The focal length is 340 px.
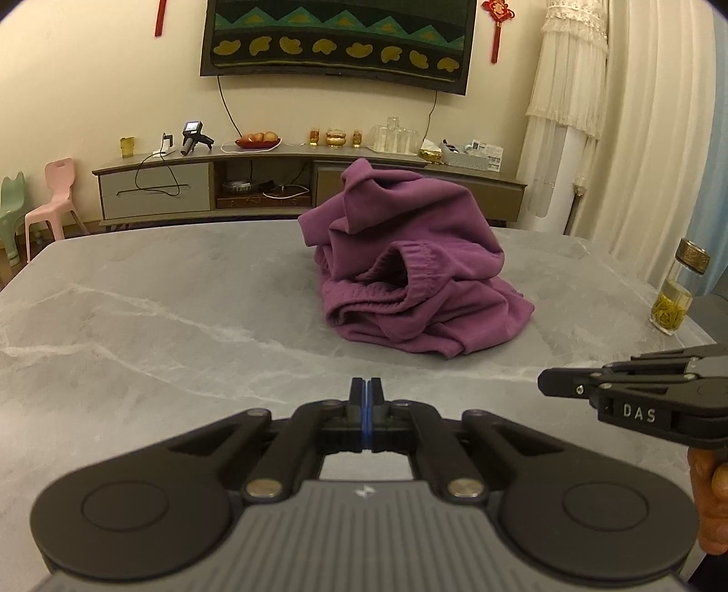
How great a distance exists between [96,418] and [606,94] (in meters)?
2.420

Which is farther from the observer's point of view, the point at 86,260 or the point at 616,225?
the point at 616,225

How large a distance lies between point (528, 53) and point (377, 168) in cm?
140.1

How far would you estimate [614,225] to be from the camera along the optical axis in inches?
60.99

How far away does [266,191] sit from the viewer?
5.268 feet

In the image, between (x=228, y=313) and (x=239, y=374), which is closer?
(x=239, y=374)

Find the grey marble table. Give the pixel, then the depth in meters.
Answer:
(159,328), 0.300 meters

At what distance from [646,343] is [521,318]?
23.9 centimetres

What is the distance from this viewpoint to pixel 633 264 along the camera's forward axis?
4.737 ft

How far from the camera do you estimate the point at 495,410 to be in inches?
10.37

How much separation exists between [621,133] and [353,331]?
2.057 metres

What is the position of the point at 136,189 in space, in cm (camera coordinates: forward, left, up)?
(130.0, 111.6, 58.9)

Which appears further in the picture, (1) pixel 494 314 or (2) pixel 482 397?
(1) pixel 494 314

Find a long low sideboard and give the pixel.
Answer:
(296, 182)

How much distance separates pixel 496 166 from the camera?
1.874 metres

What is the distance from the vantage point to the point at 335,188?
153.7cm

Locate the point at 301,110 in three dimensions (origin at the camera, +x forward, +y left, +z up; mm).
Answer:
(1596, 349, 1086)

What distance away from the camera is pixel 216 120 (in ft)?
4.958

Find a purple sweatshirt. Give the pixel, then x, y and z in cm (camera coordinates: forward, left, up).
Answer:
(410, 264), at (29.6, -3.9, 4.1)

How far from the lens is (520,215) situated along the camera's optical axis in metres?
1.872

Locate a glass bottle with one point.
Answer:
[678, 291]
